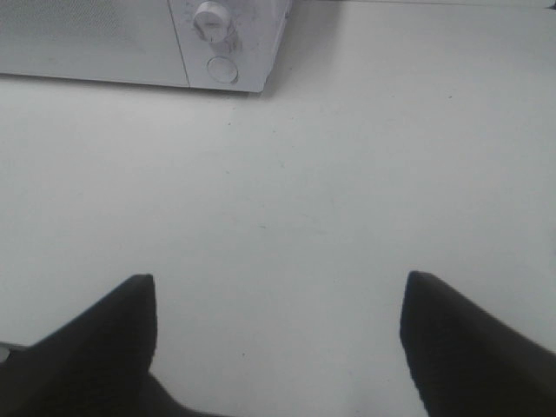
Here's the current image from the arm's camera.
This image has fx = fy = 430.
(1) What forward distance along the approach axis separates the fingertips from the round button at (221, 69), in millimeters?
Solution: Still 414 mm.
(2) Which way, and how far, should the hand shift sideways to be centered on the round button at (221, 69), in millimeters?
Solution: 56 mm to the left or so.
